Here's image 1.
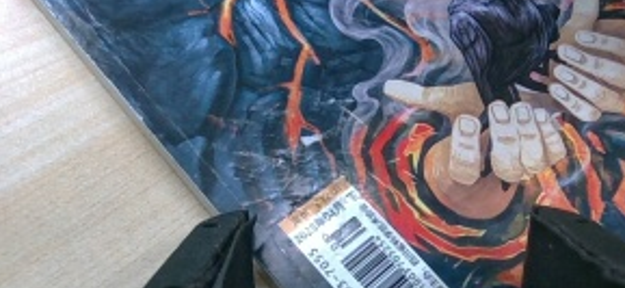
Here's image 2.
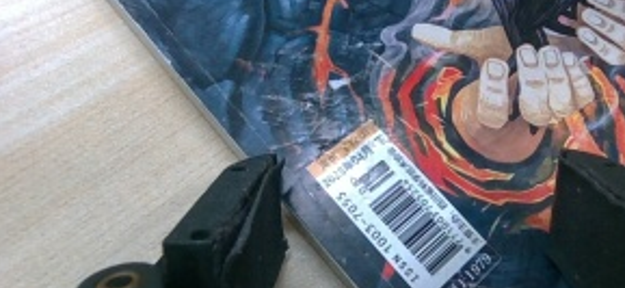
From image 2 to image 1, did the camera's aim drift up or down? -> up
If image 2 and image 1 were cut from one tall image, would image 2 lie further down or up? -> down
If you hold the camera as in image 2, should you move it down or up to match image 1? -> up
